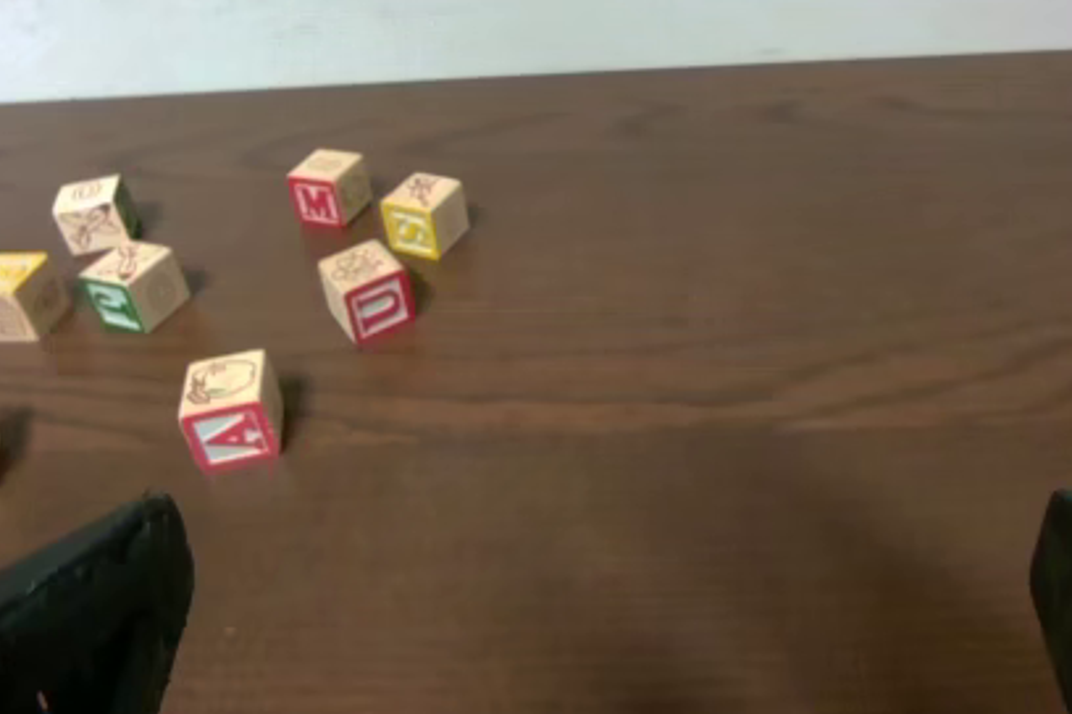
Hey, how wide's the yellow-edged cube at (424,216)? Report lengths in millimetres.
around 42 millimetres
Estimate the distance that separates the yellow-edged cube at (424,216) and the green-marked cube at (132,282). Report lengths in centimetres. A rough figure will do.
around 13 centimetres
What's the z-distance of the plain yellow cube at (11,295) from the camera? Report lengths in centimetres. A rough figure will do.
around 38 centimetres
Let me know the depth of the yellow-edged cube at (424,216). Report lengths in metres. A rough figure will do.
around 0.42 metres
